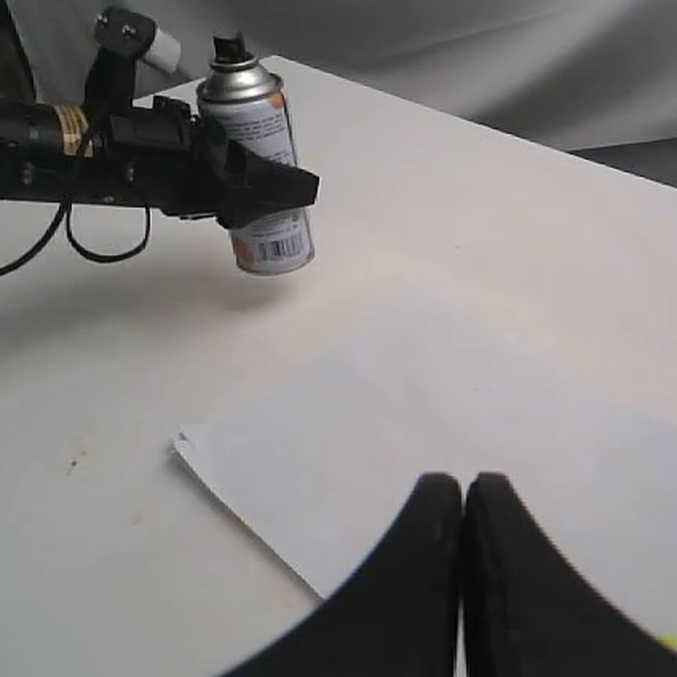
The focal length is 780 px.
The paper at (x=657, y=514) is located 0.346 m from the end effector's fingertips.
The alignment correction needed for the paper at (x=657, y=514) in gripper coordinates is 0.117 m to the right and 0.167 m down.
